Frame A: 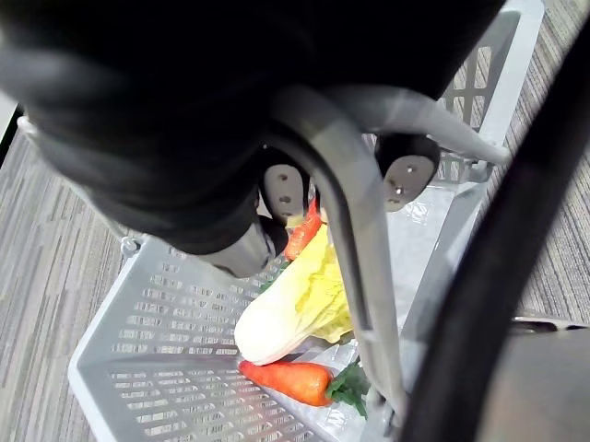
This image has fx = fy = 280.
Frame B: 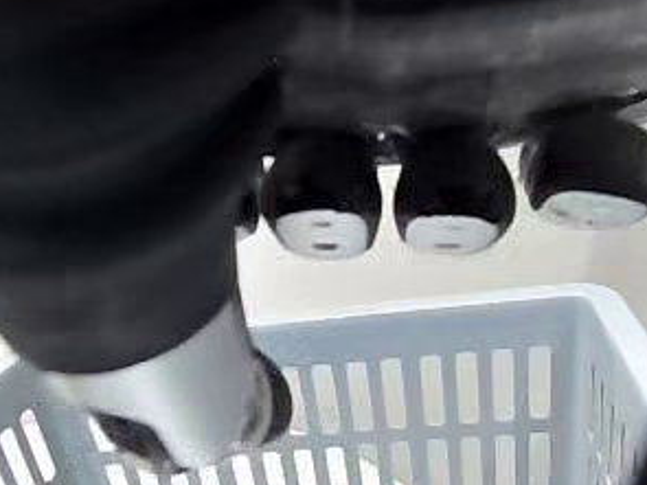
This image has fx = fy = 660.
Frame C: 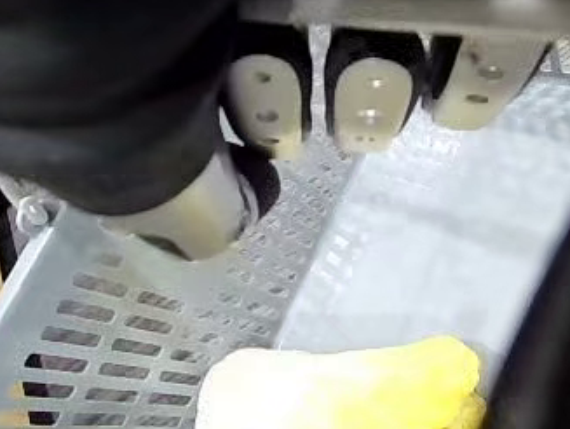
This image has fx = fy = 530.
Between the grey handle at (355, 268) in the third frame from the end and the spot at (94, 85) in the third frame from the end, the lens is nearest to the spot at (94, 85) in the third frame from the end.
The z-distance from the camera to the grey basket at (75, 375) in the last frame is 10.4 inches.
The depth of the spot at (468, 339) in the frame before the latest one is 11.0 inches.
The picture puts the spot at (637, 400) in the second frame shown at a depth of 7.9 inches.
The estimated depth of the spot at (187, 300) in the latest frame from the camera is 12.0 inches.
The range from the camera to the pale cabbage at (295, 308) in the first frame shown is 12.5 inches.
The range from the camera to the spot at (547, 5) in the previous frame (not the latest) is 3.1 inches.
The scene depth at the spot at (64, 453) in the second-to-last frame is 11.7 inches.
